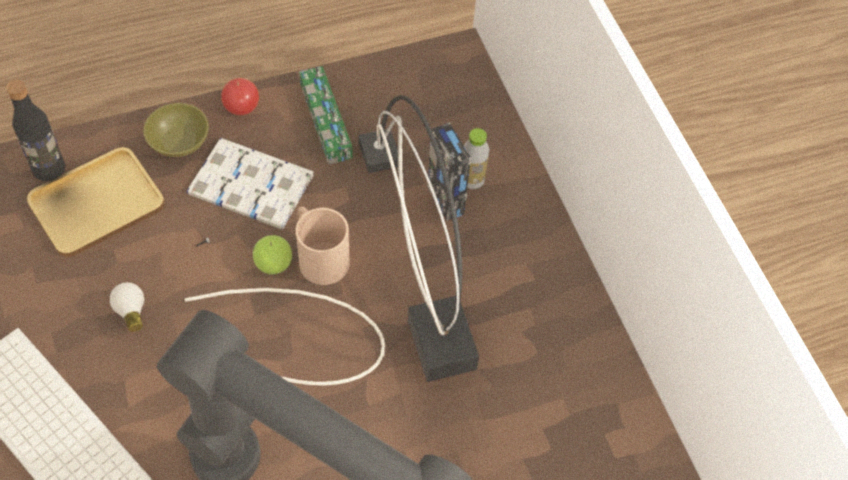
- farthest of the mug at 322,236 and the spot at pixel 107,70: The spot at pixel 107,70.
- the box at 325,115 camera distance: 7.0 feet.
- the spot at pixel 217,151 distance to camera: 7.0 feet.
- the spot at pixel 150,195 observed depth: 6.8 feet.
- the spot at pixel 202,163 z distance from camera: 7.0 feet.
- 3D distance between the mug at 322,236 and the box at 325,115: 0.8 feet.
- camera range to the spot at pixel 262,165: 6.9 feet.
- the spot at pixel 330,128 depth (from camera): 7.0 feet.
